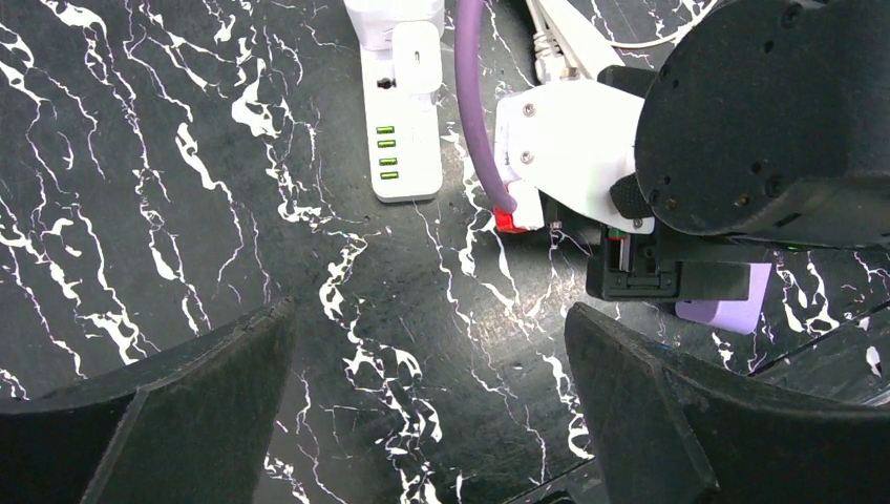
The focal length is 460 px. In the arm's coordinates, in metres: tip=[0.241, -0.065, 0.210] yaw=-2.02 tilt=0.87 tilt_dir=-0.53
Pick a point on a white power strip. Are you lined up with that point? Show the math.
White power strip: at (400, 41)
Spot straight below the gripper: (410, 277)
Error right in the picture ~ -0.009 m
Error up in the picture ~ 0.145 m
Picture right, in the arm's axes = (cos(yaw), sin(yaw)) = (cos(-2.02), sin(-2.02)) = (-0.434, -0.901)
Picture up, in the arm's axes = (-sin(yaw), cos(yaw)) = (0.901, -0.434)
Move = error right * picture right + error up * picture up = -0.009 * (-0.434, -0.901) + 0.145 * (0.901, -0.434) = (0.135, -0.055) m
Target = tip + move = (0.241, -0.065) + (0.135, -0.055) = (0.376, -0.120) m
Length of the move = sqrt(0.135**2 + (-0.055)**2) = 0.146 m
Lined up (within 0.02 m)? 0.146 >= 0.02, so no
